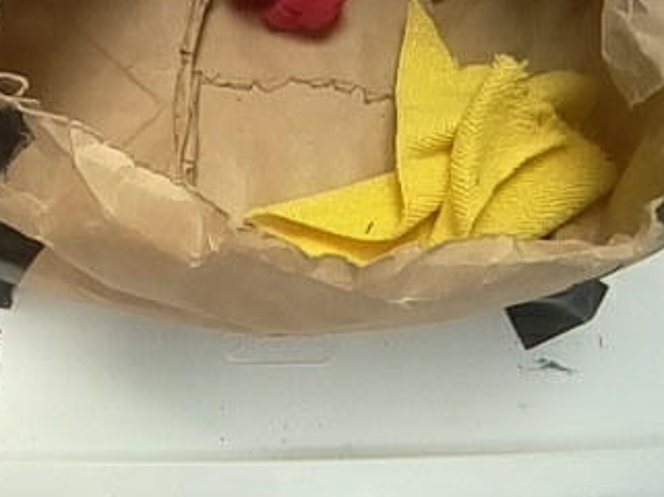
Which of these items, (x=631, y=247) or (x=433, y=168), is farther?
(x=433, y=168)

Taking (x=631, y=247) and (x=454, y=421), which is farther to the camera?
(x=454, y=421)

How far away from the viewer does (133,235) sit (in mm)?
164

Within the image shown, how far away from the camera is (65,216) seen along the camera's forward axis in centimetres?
16.8

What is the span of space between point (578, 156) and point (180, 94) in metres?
0.160

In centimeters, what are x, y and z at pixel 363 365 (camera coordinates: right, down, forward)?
(1.4, 4.8, 28.8)

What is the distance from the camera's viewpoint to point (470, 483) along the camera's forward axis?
11.18 inches

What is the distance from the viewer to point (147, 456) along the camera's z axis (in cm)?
26.4

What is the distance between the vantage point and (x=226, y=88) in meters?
0.303

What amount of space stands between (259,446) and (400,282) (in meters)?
0.136

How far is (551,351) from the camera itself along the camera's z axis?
0.304 metres

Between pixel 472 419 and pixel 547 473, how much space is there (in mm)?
38

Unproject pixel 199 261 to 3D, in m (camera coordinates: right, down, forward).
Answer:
(-0.031, 0.003, 0.162)

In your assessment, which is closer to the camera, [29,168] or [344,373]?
[29,168]

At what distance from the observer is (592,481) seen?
0.964 feet

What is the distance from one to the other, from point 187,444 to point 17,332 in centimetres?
8.5

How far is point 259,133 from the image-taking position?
30.2 cm

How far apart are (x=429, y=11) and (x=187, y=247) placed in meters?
0.194

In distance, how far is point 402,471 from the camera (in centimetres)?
28.0

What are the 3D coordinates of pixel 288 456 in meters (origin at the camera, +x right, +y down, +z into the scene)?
(-0.016, 0.084, 0.275)

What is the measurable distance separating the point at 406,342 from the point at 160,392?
10.4 cm
